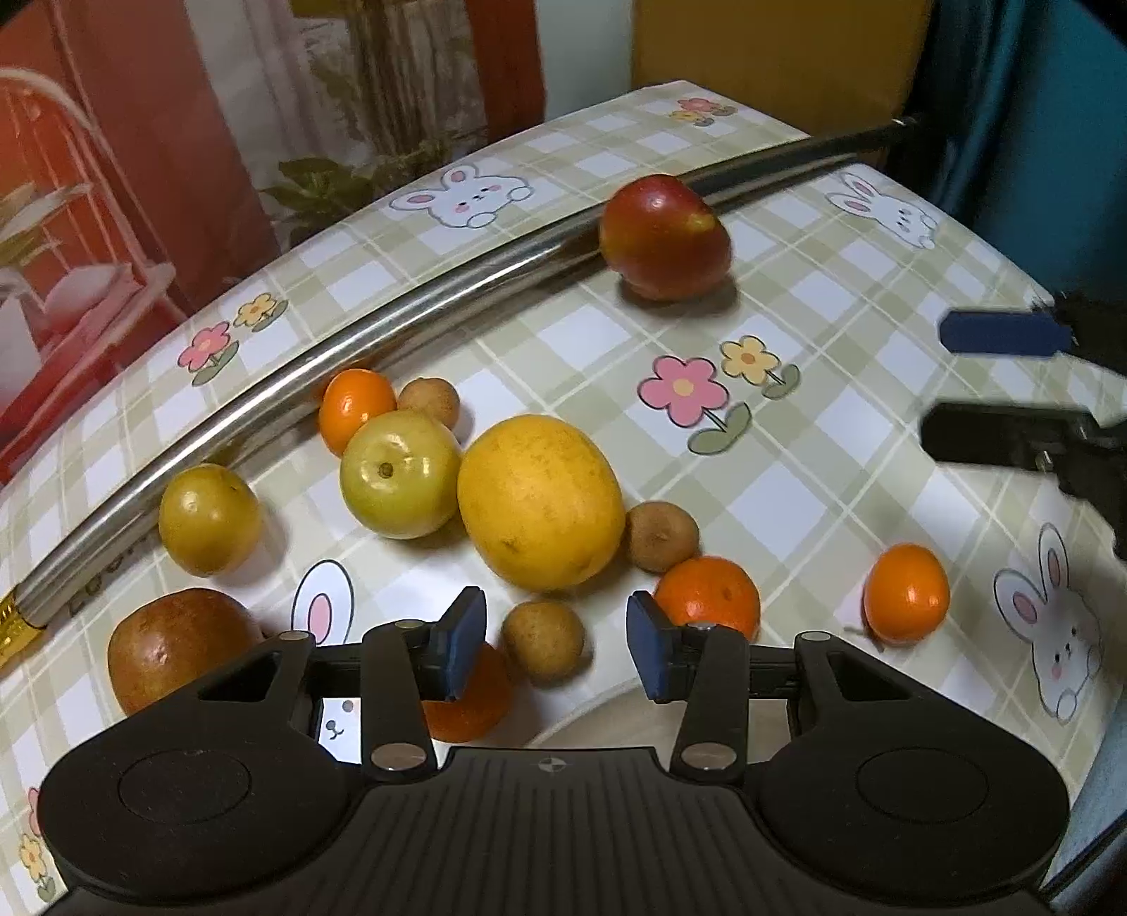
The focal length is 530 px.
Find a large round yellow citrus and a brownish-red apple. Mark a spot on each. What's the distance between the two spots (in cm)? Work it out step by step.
Large round yellow citrus: at (537, 491), depth ≈ 15.7 cm
Brownish-red apple: at (667, 243), depth ≈ 21.5 cm
Offset in the image plane ≈ 12.2 cm
Depth offset = 21.5 - 15.7 = 5.8 cm
Total distance = √(offset in the image plane² + depth offset²) = √(12.2² + 5.8²) = 13.5 cm
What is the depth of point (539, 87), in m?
0.54
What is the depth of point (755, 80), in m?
0.40
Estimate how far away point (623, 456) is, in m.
0.22
